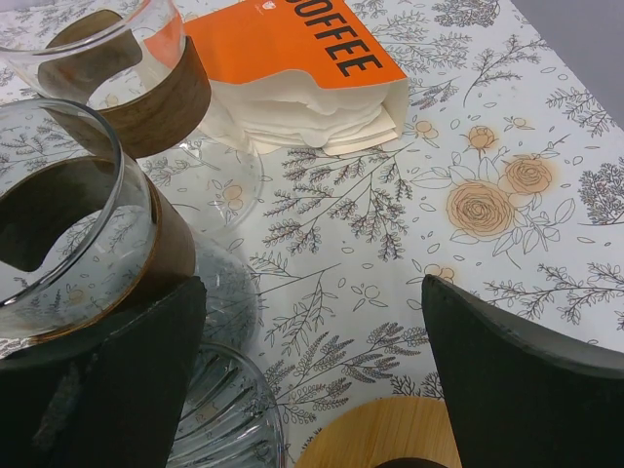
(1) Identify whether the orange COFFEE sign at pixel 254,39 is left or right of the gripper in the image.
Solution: Left.
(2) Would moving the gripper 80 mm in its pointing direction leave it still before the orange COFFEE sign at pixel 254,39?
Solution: Yes.
